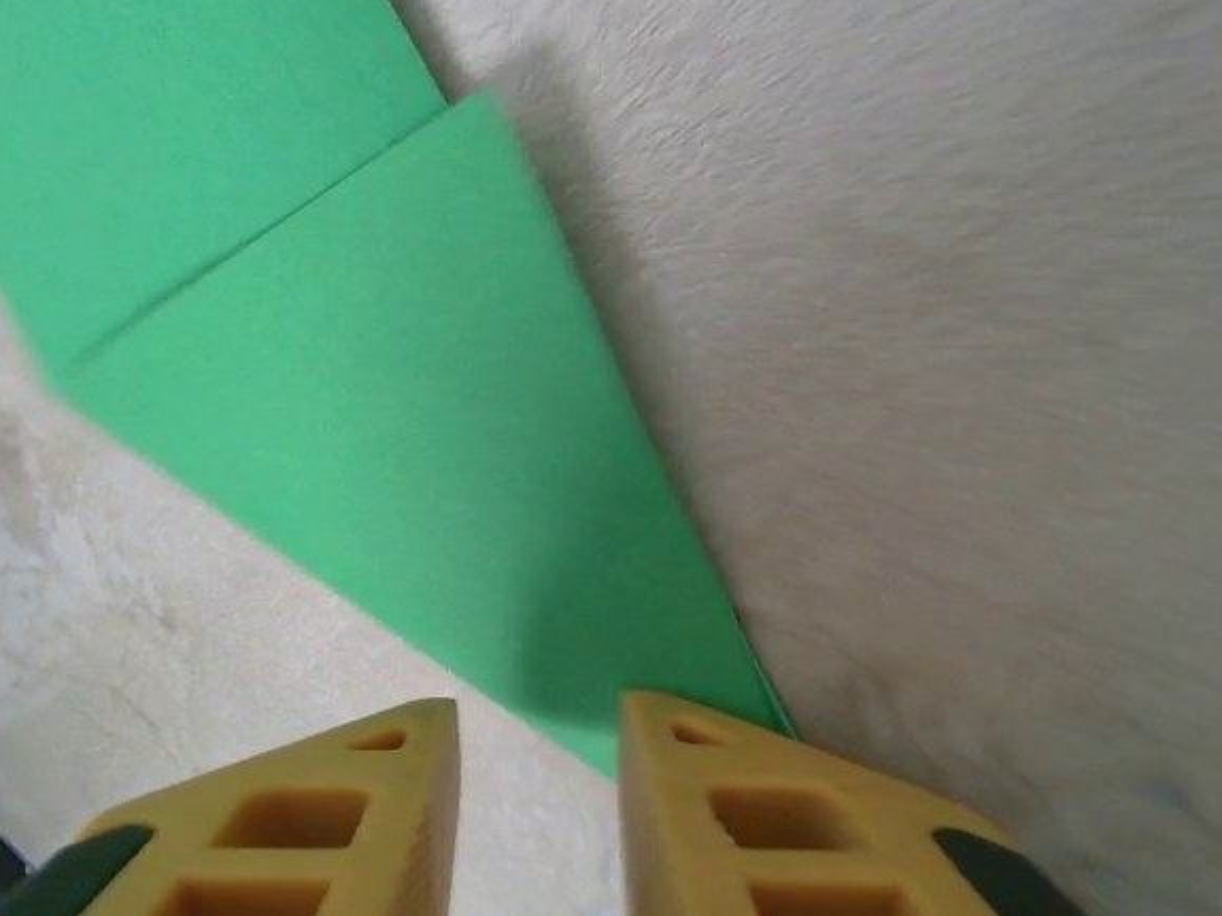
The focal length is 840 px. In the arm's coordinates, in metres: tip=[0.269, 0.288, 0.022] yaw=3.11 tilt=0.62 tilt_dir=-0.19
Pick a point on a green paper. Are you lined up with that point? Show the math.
Green paper: at (387, 387)
Where the gripper would land if lowered straight down: (567, 708)
Error right in the picture ≈ -0.023 m
Error up in the picture ≈ 0.035 m
Picture right, in the arm's axes = (cos(yaw), sin(yaw)) = (cos(3.11), sin(3.11)) = (-1.000, 0.032)
Picture up, in the arm's axes = (-sin(yaw), cos(yaw)) = (-0.032, -1.000)
Move = error right × picture right + error up × picture up = -0.023 × (-1.000, 0.032) + 0.035 × (-0.032, -1.000) = (0.022, -0.036) m
New position = tip + move = (0.269, 0.288) + (0.022, -0.036) = (0.291, 0.252) m
Distance to move = √(0.022² + (-0.036)²) = 0.042 m
Lined up (within 0.02 m)? 0.042 ≥ 0.02, so no
